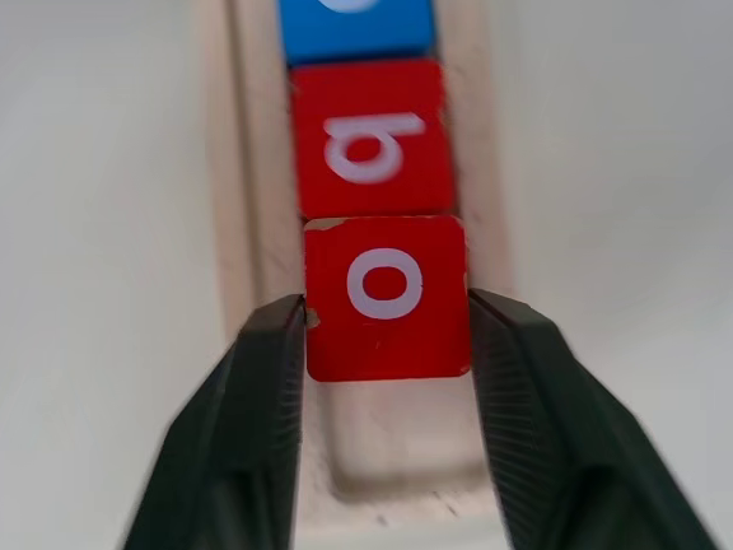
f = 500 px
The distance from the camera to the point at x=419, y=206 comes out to 10.2 cm.
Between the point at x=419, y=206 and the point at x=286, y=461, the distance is 5.5 cm.
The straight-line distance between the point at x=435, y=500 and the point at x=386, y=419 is 2.0 cm.
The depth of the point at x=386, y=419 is 10.9 cm.
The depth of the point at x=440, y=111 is 10.4 cm.
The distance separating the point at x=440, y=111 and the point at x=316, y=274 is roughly 4.3 cm.
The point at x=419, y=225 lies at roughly 9.7 cm from the camera.
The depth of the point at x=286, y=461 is 6.9 cm.
